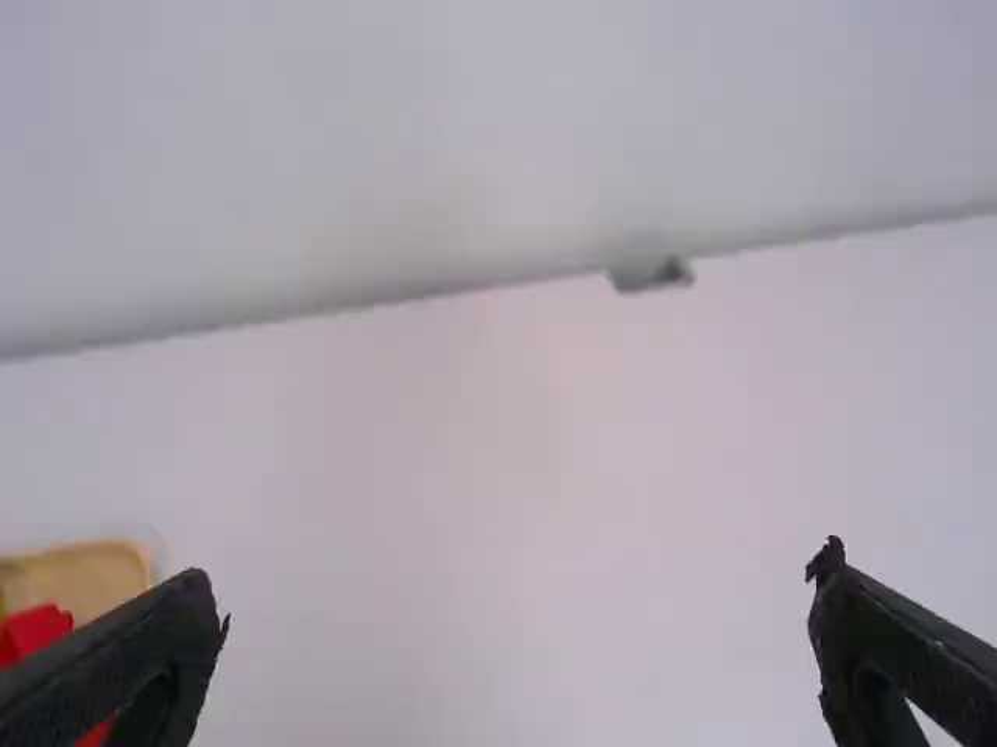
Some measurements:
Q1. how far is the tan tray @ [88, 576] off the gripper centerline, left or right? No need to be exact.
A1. 22 cm left

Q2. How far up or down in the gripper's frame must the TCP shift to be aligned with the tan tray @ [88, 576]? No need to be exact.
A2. 16 cm down

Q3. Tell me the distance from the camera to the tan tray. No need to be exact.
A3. 31 cm

